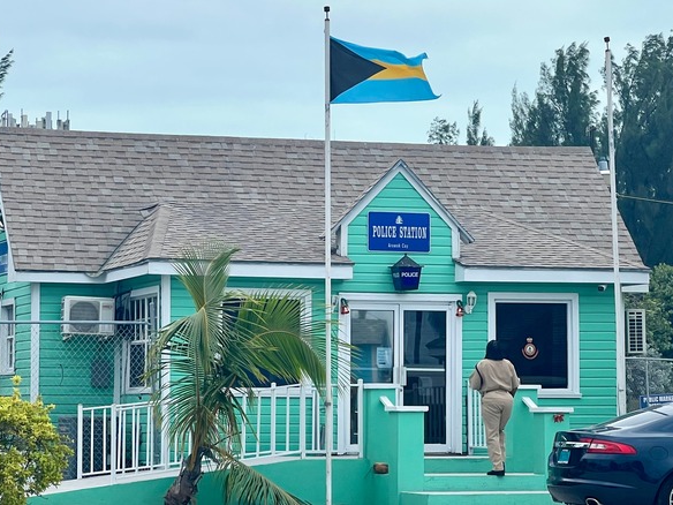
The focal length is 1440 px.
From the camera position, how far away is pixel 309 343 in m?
15.2

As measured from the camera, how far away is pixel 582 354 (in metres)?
19.7

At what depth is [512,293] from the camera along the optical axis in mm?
19490

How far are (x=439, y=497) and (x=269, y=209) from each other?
6048 mm

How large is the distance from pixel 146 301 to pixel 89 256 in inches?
50.9

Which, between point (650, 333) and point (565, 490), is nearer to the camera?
point (565, 490)

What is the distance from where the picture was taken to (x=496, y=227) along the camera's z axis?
20.4m

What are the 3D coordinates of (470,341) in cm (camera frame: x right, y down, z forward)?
(179, 119, 1925)

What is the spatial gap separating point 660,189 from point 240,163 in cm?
4486

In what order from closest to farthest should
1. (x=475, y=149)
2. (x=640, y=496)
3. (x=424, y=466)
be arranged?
(x=640, y=496)
(x=424, y=466)
(x=475, y=149)

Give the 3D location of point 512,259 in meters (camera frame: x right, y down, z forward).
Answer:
(2.32, 0.10, 19.07)

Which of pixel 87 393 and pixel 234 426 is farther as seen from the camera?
pixel 87 393

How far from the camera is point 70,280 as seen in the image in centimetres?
1898

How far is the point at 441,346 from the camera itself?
62.8 ft

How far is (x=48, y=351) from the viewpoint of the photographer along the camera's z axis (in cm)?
1903

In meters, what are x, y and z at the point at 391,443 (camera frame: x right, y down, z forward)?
(0.63, 2.18, 16.50)

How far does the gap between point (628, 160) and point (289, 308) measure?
50659 mm

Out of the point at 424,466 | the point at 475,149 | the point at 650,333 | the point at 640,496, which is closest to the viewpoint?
the point at 640,496

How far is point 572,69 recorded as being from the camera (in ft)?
221

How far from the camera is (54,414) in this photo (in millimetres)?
18769

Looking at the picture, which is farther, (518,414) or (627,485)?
(518,414)

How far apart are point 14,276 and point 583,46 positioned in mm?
52297

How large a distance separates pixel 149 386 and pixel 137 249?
204 cm
